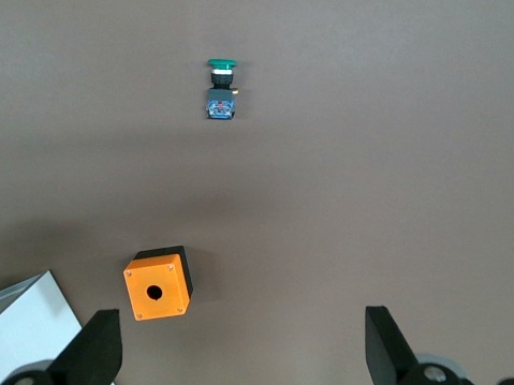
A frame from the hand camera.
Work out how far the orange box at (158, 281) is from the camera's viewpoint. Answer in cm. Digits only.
56.7
